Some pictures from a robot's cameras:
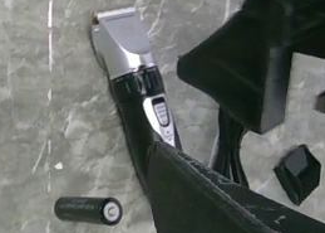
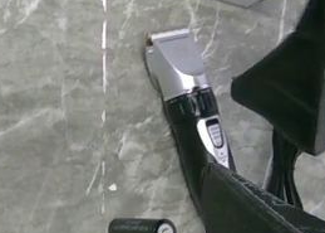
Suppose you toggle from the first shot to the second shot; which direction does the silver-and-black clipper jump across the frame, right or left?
right
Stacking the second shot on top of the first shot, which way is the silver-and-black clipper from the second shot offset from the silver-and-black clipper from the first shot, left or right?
right
